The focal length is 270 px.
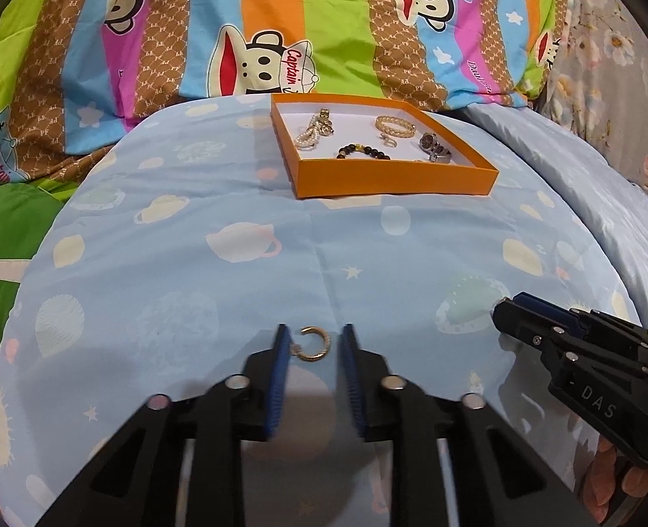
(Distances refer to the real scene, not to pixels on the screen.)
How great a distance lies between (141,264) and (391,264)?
0.523 feet

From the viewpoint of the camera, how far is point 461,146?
0.27m

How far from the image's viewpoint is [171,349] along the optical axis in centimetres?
11.2

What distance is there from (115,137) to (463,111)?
751 millimetres

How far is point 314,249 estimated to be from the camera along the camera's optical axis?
0.17 m

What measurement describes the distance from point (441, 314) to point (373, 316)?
4.3cm

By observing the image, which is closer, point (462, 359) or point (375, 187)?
point (462, 359)

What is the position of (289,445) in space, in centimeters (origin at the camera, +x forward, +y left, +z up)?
(9.4, 1.4, -7.7)

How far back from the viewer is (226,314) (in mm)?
130

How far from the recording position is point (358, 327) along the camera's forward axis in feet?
0.44

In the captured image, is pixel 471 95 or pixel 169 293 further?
pixel 471 95

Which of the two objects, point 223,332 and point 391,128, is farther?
point 391,128

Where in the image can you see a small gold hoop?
(313, 349)

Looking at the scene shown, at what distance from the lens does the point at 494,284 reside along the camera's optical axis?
163 mm

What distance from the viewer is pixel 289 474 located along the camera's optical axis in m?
0.09

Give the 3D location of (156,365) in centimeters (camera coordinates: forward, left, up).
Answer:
(10.5, 8.1, -5.0)

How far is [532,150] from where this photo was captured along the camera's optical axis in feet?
1.13

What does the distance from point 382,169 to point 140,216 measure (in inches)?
7.46
